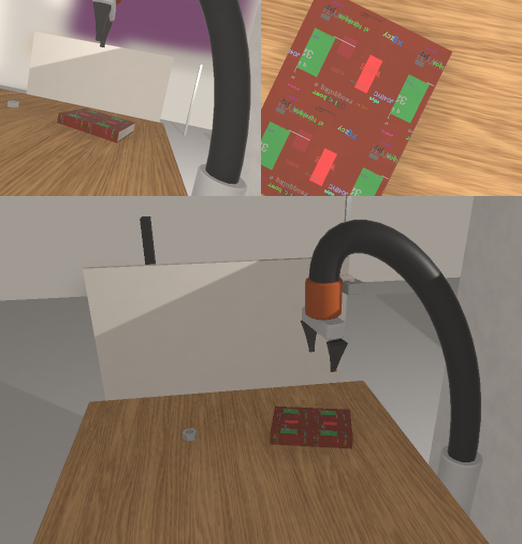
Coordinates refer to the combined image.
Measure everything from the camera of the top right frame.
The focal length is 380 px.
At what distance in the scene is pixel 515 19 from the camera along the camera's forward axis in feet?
1.23

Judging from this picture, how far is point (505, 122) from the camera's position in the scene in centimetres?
37.9

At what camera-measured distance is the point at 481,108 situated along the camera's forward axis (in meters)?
0.38

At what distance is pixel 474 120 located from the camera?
383 mm

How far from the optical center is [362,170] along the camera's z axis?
369mm

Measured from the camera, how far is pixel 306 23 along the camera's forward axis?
14.56 inches
